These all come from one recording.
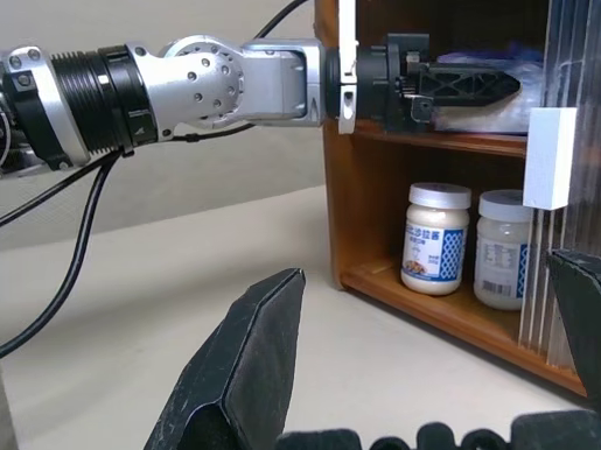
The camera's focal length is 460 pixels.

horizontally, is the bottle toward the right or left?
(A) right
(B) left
A
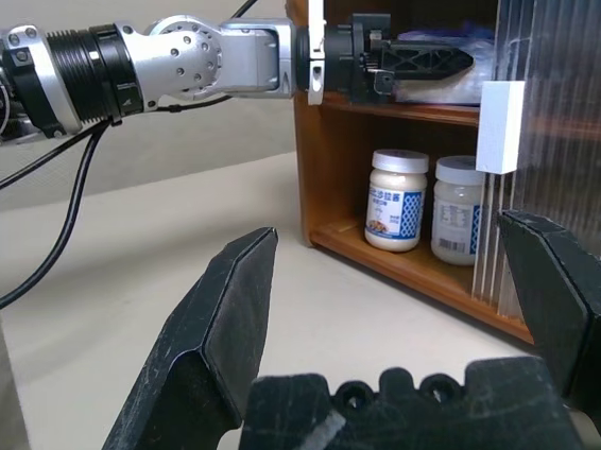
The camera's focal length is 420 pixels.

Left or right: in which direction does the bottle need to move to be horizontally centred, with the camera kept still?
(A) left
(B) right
A
